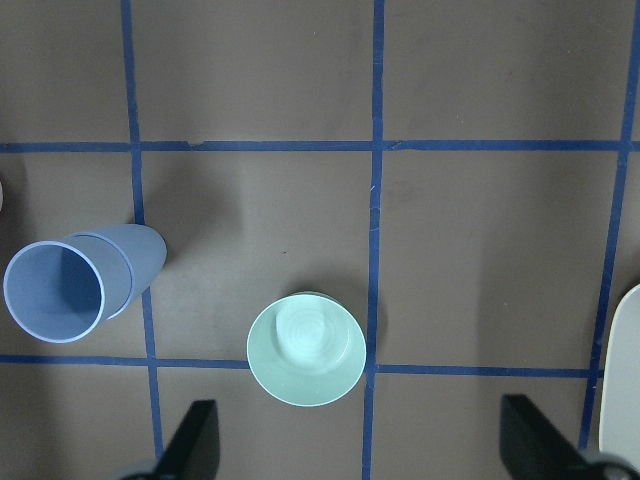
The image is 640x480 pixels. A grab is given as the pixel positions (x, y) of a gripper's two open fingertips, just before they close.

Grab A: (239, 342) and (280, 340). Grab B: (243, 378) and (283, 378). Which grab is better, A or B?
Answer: A

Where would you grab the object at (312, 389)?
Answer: [[244, 324], [276, 331]]

